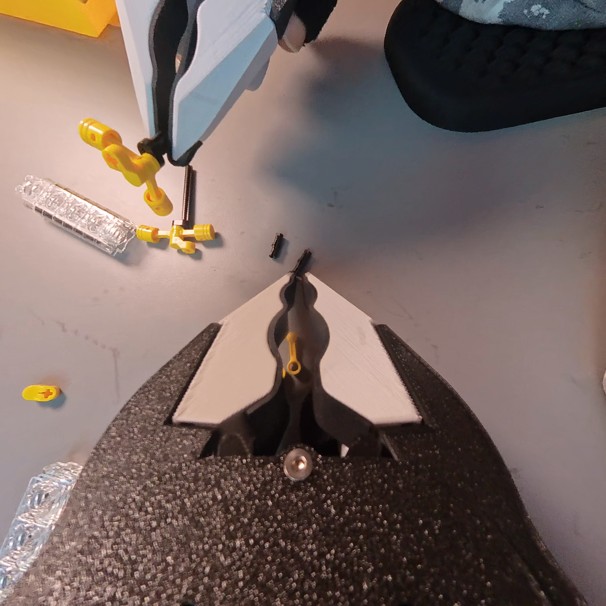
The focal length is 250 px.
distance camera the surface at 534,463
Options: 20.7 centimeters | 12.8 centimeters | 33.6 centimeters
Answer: 12.8 centimeters
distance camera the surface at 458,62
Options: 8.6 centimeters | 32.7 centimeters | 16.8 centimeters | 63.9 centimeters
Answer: 16.8 centimeters
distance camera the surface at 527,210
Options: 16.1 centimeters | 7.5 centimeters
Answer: 16.1 centimeters
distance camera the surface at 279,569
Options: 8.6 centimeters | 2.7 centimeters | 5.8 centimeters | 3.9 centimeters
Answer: 3.9 centimeters
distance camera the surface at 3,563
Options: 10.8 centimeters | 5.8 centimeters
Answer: 10.8 centimeters
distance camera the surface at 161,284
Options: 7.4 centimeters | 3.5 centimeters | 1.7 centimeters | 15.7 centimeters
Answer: 15.7 centimeters
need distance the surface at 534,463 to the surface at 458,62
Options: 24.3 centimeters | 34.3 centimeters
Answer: 24.3 centimeters
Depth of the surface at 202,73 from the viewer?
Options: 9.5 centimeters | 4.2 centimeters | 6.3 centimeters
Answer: 9.5 centimeters
